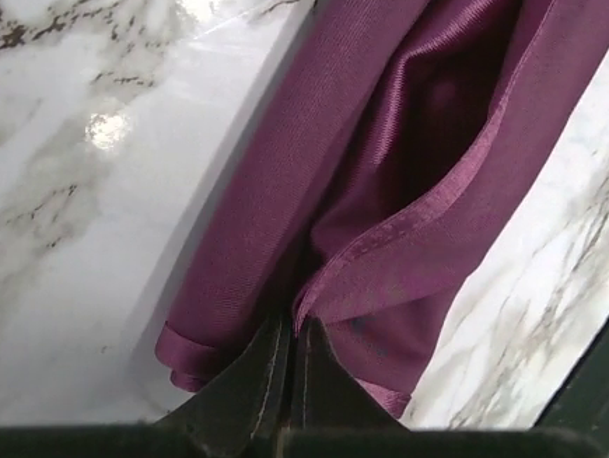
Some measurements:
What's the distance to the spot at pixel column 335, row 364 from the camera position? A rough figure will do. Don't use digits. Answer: one hundred three millimetres
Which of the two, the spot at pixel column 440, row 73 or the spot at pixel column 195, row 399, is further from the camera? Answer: the spot at pixel column 440, row 73
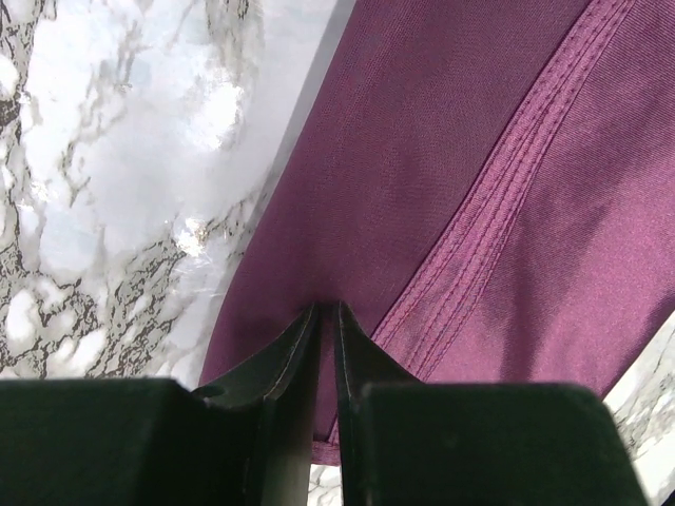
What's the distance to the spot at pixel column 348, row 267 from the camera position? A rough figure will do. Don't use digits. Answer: one hundred fifty-two millimetres
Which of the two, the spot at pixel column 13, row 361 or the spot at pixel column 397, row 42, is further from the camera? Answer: the spot at pixel column 13, row 361
